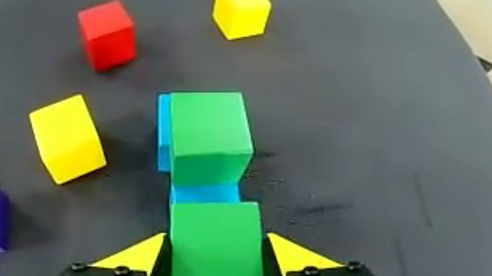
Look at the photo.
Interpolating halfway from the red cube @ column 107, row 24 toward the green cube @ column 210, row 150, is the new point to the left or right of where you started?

right

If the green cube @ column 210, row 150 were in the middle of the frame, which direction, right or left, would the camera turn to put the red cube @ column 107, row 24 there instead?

left

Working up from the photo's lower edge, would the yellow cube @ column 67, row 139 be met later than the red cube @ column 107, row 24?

no

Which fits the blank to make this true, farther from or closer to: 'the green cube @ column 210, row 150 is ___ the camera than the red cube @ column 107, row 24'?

closer to

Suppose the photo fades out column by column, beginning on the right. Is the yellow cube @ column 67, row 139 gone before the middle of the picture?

no

